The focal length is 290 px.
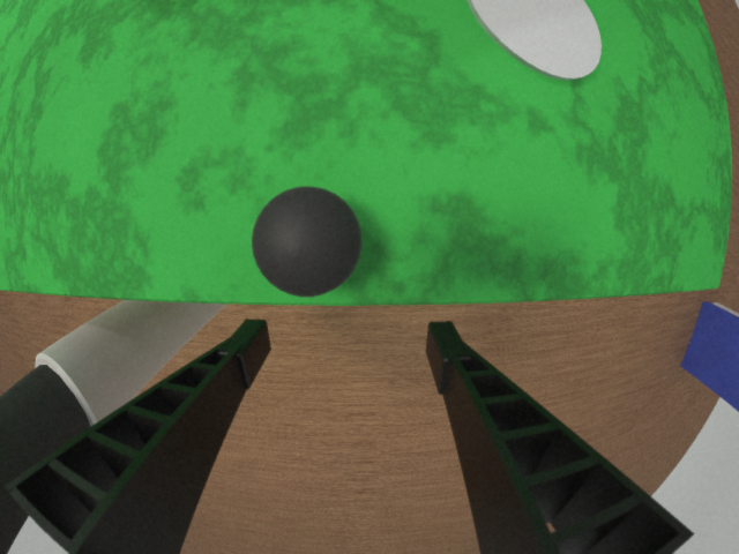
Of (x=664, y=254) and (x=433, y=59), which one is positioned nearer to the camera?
(x=433, y=59)

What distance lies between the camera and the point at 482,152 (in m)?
0.114

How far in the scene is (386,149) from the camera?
0.370 ft

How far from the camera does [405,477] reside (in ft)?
3.838

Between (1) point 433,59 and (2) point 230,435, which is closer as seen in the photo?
(1) point 433,59

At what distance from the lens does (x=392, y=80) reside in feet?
0.341

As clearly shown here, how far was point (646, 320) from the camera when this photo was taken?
986 mm

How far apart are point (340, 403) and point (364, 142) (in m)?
1.050

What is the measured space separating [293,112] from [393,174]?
0.165 feet

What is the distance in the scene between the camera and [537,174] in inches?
4.59

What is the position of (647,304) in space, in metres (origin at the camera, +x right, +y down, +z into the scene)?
(1.351, 0.132, 0.960)

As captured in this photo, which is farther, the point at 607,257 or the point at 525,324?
the point at 525,324

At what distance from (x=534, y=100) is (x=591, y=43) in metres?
0.065

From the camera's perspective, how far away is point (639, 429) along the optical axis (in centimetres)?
127.5

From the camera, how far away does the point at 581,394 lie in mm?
1080

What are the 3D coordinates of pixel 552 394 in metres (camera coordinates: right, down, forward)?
(0.822, 0.526, 1.060)

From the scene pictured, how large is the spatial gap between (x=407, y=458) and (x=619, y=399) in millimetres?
1269
